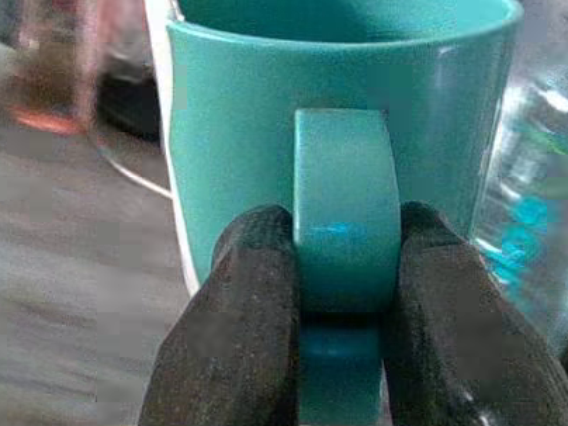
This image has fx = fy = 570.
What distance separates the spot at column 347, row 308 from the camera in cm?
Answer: 7.9
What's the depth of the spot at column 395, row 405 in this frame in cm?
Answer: 7.4
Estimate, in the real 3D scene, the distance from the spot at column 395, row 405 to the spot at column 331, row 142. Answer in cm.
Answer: 3.8
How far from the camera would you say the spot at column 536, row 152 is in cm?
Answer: 26.9
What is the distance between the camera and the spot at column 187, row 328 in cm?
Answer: 6.6
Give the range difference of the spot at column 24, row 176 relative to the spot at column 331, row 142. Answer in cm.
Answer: 34.7
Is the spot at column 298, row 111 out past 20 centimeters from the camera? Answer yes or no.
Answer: No
